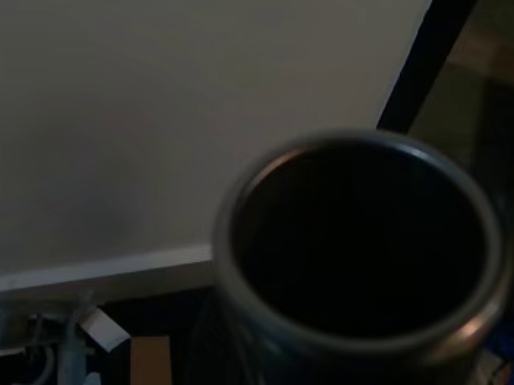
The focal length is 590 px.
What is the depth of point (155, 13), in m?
0.345
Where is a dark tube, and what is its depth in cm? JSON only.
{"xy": [359, 289], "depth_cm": 11.3}
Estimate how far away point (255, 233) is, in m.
0.097
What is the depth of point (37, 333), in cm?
60.9
